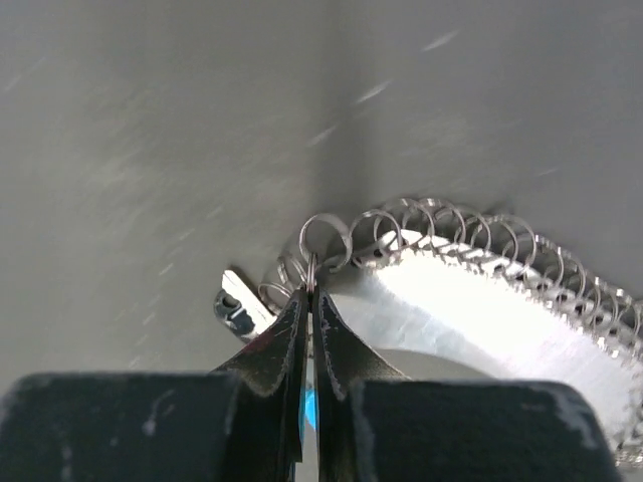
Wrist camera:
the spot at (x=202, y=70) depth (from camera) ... 138 mm.
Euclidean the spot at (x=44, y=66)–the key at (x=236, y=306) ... 116 mm.
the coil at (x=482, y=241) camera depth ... 152 mm.
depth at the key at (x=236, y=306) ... 172 mm.
